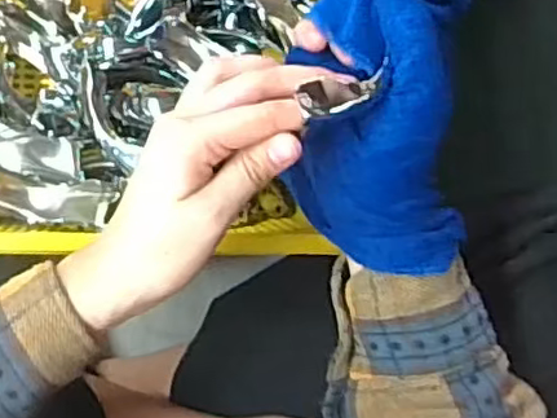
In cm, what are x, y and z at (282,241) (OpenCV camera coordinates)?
(0.1, 2.3, 55.5)

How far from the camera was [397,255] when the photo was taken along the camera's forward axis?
1.401 feet

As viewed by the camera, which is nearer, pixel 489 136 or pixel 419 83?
pixel 419 83

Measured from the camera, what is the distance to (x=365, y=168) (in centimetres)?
41.9

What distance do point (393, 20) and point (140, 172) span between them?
15.2 centimetres

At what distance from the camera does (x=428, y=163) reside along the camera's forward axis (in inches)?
16.49

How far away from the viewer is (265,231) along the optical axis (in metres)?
0.551

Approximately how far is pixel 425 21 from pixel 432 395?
20.0cm

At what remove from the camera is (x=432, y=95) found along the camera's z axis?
0.412 meters

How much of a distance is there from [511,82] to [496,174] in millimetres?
157

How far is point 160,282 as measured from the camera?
0.371 meters

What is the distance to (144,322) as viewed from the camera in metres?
0.603

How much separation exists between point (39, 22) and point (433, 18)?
1.034 feet

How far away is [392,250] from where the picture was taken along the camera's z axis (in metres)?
0.427

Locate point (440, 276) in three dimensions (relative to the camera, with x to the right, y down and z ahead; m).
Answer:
(0.084, 0.036, 0.429)

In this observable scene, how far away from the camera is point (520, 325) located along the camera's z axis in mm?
531

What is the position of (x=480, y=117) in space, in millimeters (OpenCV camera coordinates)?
(326, -153, 1337)

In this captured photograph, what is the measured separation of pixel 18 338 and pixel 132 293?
0.196 feet

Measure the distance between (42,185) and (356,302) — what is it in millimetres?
223
